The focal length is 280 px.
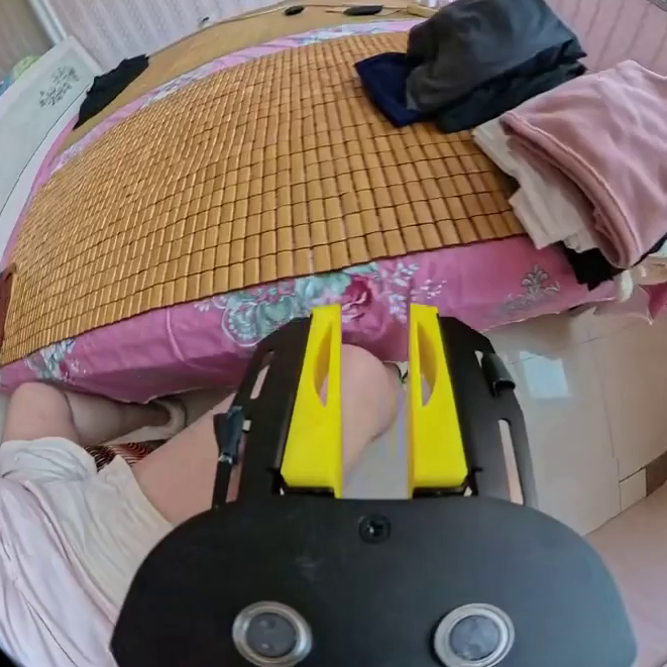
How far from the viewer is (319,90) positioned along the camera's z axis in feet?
1.69

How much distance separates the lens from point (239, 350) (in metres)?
0.42

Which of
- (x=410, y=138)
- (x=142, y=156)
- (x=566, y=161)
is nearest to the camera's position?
(x=566, y=161)

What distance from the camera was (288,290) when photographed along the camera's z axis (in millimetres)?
390

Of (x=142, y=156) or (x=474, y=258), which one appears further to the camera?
(x=142, y=156)

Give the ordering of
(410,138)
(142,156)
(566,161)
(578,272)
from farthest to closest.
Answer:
(142,156)
(410,138)
(578,272)
(566,161)

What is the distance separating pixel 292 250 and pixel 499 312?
0.33 m

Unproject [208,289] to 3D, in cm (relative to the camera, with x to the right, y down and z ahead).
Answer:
(-19.2, -6.4, 41.3)

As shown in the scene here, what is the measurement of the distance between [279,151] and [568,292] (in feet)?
1.85

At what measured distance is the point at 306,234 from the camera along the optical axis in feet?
1.31

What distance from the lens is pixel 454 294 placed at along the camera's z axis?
361 millimetres

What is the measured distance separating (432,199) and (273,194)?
0.26 meters

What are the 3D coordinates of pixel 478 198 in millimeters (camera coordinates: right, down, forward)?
(214, -201, 357)

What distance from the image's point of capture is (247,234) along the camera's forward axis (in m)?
0.42

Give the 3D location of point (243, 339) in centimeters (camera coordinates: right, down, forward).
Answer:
(-13.1, 1.0, 40.9)

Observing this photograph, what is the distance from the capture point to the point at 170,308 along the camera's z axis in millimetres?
427

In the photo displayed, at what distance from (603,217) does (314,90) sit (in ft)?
2.13

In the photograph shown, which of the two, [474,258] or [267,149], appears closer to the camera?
[474,258]

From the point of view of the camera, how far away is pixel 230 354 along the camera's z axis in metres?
0.43

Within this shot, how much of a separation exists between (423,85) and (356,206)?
0.954ft

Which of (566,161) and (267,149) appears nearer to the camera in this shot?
(566,161)

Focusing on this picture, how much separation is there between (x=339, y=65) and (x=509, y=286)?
71.1cm

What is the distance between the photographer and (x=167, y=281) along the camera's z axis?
439mm
